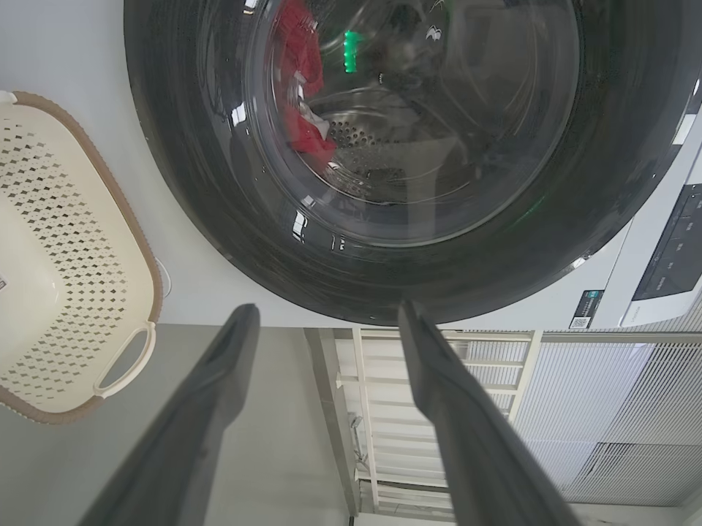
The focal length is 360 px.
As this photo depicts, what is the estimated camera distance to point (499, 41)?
1.056 feet

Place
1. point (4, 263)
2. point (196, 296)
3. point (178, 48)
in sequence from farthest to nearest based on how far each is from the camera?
1. point (196, 296)
2. point (4, 263)
3. point (178, 48)

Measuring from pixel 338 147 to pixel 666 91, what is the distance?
31.0 cm

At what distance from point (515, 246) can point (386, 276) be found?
138mm

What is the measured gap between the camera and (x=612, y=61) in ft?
0.928

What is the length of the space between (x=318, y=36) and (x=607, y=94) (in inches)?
11.00

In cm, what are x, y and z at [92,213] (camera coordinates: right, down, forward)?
(-31.4, -6.0, 40.6)

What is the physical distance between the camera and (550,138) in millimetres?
336

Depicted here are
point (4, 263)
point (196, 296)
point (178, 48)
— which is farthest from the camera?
point (196, 296)

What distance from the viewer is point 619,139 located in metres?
0.307

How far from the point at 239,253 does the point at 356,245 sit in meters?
0.134

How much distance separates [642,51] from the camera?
0.268 m

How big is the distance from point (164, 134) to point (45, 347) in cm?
30.6

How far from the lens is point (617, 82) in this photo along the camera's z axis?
288mm

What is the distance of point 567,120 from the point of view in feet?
1.061

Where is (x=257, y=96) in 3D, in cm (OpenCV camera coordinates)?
(-10.1, -17.7, 36.8)

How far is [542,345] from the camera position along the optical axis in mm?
1752

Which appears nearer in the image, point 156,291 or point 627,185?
point 627,185

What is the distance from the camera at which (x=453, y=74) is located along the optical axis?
0.358 m

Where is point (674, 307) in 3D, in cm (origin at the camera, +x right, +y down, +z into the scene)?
(39.5, 5.4, 45.0)

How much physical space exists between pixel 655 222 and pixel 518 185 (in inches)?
6.28

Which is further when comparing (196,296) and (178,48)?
(196,296)

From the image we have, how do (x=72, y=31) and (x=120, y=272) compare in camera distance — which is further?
(x=120, y=272)
